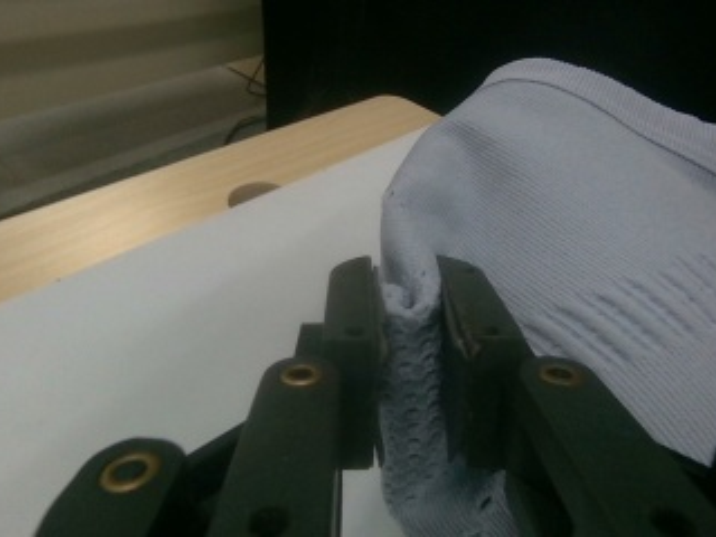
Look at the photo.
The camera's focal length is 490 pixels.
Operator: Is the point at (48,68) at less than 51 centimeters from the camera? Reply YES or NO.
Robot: NO
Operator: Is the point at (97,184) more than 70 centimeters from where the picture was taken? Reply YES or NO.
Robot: YES
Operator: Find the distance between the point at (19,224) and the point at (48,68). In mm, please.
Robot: Approximately 1115 millimeters
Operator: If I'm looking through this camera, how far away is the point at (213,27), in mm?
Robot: Approximately 1477 millimeters
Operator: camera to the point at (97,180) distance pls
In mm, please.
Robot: Approximately 1434 millimeters
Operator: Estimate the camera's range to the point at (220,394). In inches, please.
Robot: Approximately 9.0 inches
